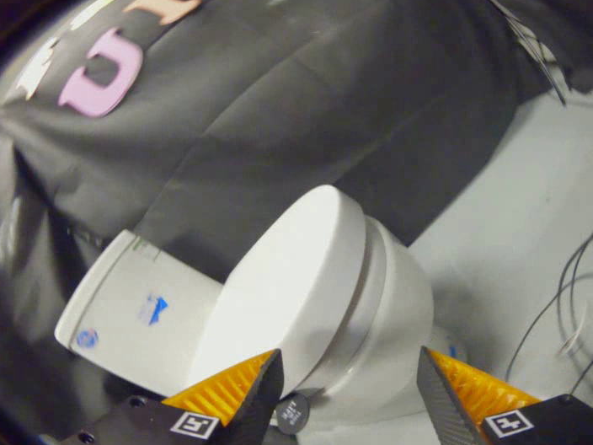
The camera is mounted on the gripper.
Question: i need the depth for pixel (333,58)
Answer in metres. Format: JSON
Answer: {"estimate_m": 0.556}

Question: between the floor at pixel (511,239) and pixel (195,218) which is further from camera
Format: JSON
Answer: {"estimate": "pixel (195,218)"}

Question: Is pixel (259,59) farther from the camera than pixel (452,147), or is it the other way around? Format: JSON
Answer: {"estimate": "pixel (452,147)"}

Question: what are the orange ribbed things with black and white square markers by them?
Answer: the gripper's fingers

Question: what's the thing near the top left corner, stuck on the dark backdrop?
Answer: It's a pinkish-purple cutout shaped like the letter U.

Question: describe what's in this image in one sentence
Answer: A wrist camera view, tilted, of a white toilet in front of a black sheet on a pale floor, with two orange-padded gripper fingers at the bottom edge.

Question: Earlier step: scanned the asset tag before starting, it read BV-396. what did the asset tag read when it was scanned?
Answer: The asset tag read BV-396.

